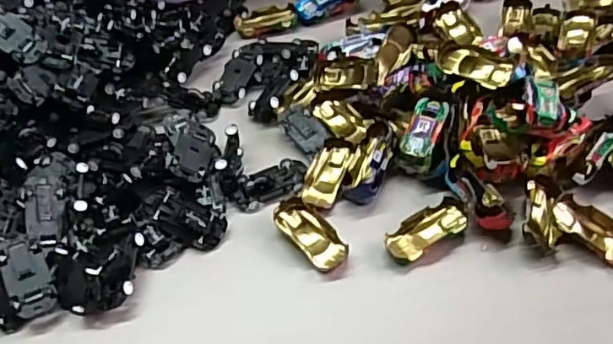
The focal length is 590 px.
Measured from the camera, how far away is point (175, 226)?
1.467 ft

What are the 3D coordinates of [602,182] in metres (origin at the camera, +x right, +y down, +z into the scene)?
(0.222, 0.008, 0.443)

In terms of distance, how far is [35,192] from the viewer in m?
0.452

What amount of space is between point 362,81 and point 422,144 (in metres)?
0.085

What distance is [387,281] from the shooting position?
1.381 feet

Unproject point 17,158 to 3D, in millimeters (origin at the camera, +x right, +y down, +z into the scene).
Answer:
(-229, -11, 468)

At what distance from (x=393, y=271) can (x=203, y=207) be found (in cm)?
15.1

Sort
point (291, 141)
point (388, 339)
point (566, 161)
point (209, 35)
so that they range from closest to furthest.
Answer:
point (388, 339) < point (566, 161) < point (291, 141) < point (209, 35)

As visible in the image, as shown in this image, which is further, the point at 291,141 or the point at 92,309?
the point at 291,141

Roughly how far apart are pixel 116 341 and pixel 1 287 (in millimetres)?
90

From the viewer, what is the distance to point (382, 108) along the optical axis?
510 mm

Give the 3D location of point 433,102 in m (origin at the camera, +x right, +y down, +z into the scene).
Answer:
(0.104, -0.057, 0.483)

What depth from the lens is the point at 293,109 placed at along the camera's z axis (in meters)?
0.513

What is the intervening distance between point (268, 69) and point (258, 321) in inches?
9.65

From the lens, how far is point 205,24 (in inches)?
23.69

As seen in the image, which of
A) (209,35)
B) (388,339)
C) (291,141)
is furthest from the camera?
(209,35)

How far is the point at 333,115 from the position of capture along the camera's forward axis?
52.1 centimetres

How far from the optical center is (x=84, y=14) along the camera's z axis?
0.542m

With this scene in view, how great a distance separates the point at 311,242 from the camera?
440 mm

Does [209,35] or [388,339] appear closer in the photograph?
[388,339]

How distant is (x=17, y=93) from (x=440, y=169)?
0.337 metres

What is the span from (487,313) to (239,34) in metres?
0.368

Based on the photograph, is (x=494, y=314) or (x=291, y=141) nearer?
(x=494, y=314)
